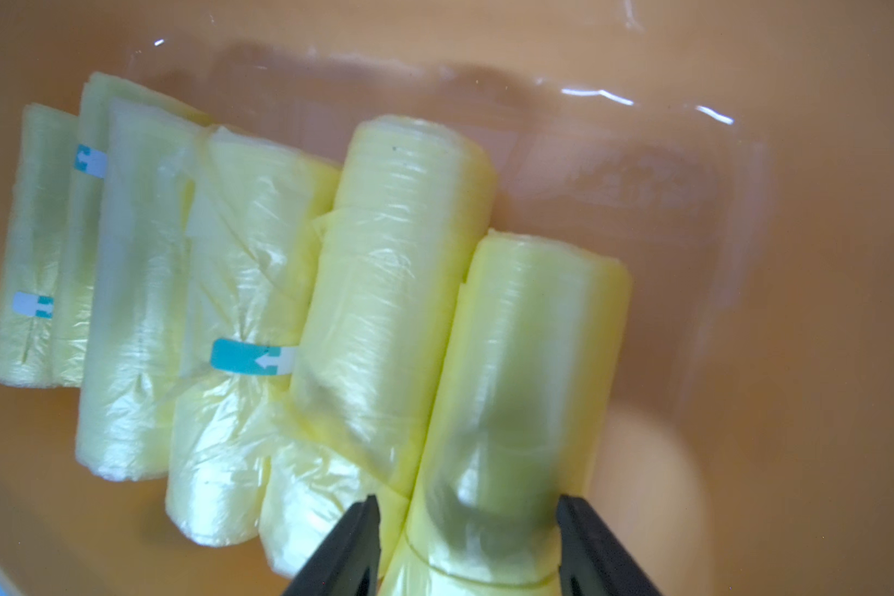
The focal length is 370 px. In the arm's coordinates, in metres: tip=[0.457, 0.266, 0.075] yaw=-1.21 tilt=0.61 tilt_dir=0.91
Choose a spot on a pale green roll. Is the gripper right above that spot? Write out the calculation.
Pale green roll: at (36, 271)
Spot straight below the gripper: (466, 520)
Offset right in the image ≈ -0.217 m
Offset up in the image ≈ 0.070 m
Image right, in the arm's axes = (cos(yaw), sin(yaw)) = (cos(-1.21), sin(-1.21)) = (0.353, -0.936)
Image up, in the arm's axes = (-sin(yaw), cos(yaw)) = (0.936, 0.353)
Move = offset right × image right + offset up × image up = -0.217 × (0.353, -0.936) + 0.070 × (0.936, 0.353) = (-0.011, 0.228) m
Target = tip + move = (0.457, 0.266) + (-0.011, 0.228) = (0.446, 0.494) m
Length of the move = √((-0.011)² + 0.228²) = 0.228 m
Lined up (within 0.02 m)? 0.228 ≥ 0.02, so no
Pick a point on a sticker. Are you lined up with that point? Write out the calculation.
Sticker: at (239, 357)
Spot straight below the gripper: (466, 520)
Offset right in the image ≈ -0.077 m
Offset up in the image ≈ 0.037 m
Image right, in the arm's axes = (cos(yaw), sin(yaw)) = (cos(-1.21), sin(-1.21)) = (0.353, -0.936)
Image up, in the arm's axes = (-sin(yaw), cos(yaw)) = (0.936, 0.353)
Move = offset right × image right + offset up × image up = -0.077 × (0.353, -0.936) + 0.037 × (0.936, 0.353) = (0.007, 0.085) m
Target = tip + move = (0.457, 0.266) + (0.007, 0.085) = (0.464, 0.351) m
Length of the move = √(0.007² + 0.085²) = 0.085 m
Lined up (within 0.02 m)? 0.085 ≥ 0.02, so no
